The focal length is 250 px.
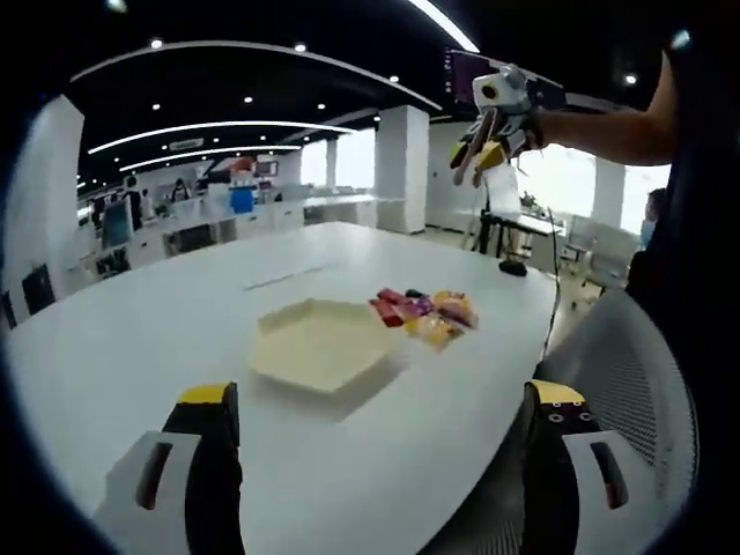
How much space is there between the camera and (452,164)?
0.296 meters

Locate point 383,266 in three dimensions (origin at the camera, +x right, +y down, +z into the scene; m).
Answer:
(0.012, -0.039, 0.705)

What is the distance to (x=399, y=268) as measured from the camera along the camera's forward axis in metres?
0.684

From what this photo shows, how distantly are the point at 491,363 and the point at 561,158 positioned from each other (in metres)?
4.565

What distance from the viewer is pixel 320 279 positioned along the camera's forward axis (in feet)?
1.971

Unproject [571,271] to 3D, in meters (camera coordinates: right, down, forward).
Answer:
(3.061, -0.143, 2.985)

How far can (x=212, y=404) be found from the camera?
0.242 feet

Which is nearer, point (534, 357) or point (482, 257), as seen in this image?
point (534, 357)

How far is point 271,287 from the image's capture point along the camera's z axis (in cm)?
54.9

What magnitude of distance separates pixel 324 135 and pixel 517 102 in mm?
6329

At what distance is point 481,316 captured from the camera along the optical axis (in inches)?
17.62

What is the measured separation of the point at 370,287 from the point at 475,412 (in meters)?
0.380

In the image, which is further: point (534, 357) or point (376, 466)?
point (534, 357)

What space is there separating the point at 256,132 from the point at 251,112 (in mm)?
1529

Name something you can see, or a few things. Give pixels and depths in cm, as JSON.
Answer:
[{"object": "hexagonal container", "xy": [318, 345], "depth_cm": 34.9}]

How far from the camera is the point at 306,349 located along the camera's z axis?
13.22 inches

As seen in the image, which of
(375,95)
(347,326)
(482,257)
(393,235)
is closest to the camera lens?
(347,326)

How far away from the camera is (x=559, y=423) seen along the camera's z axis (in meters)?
0.059
